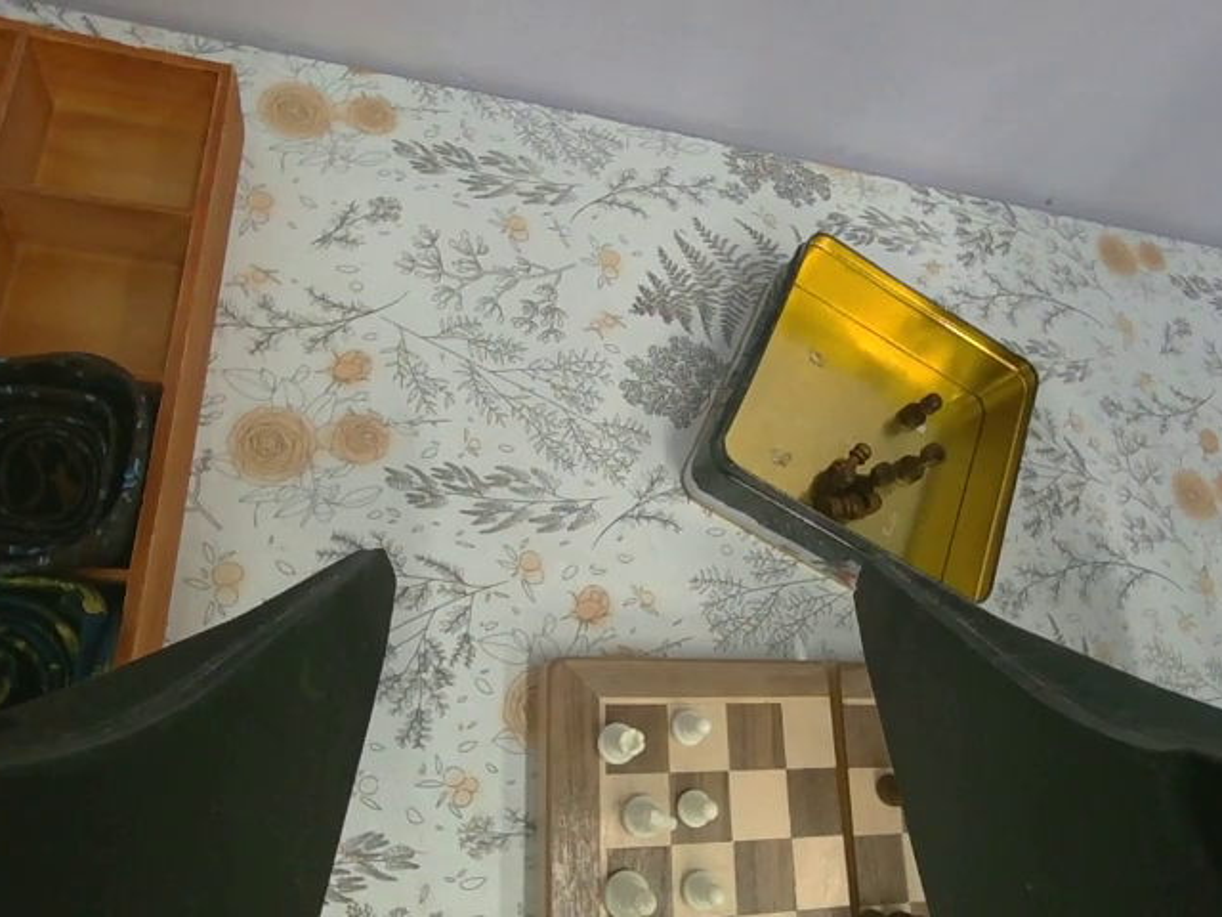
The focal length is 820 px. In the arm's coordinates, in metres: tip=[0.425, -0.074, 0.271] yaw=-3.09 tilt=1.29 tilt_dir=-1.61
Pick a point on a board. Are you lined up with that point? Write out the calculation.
Board: at (789, 860)
Where the gripper would land if lowered straight down: (453, 719)
Offset right in the image ≈ 0.156 m
Offset up in the image ≈ -0.060 m
Image right, in the arm's axes = (cos(yaw), sin(yaw)) = (cos(-3.09), sin(-3.09)) = (-0.999, -0.052)
Image up, in the arm's axes = (-sin(yaw), cos(yaw)) = (0.052, -0.999)
Move = offset right * image right + offset up * image up = 0.156 * (-0.999, -0.052) + (-0.060) * (0.052, -0.999) = (-0.159, 0.052) m
New position = tip + move = (0.425, -0.074) + (-0.159, 0.052) = (0.266, -0.022) m
Distance to move = sqrt((-0.159)^2 + 0.052^2) = 0.167 m
Lined up (within 0.02 m)? 0.167 >= 0.02, so no
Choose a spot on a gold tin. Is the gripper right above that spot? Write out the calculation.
Gold tin: at (852, 342)
Where the gripper would land if lowered straight down: (453, 719)
Offset right in the image ≈ 0.231 m
Offset up in the image ≈ 0.241 m
Image right, in the arm's axes = (cos(yaw), sin(yaw)) = (cos(-3.09), sin(-3.09)) = (-0.999, -0.052)
Image up, in the arm's axes = (-sin(yaw), cos(yaw)) = (0.052, -0.999)
Move = offset right * image right + offset up * image up = 0.231 * (-0.999, -0.052) + 0.241 * (0.052, -0.999) = (-0.218, -0.253) m
New position = tip + move = (0.425, -0.074) + (-0.218, -0.253) = (0.207, -0.327) m
Distance to move = sqrt((-0.218)^2 + (-0.253)^2) = 0.334 m
Lined up (within 0.02 m)? 0.334 >= 0.02, so no
